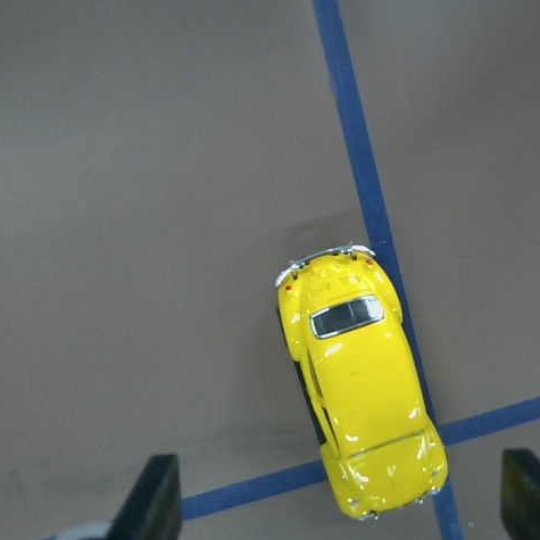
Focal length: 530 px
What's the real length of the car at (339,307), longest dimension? Approximately 0.104 m.
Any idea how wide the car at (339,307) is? About 0.043 m.
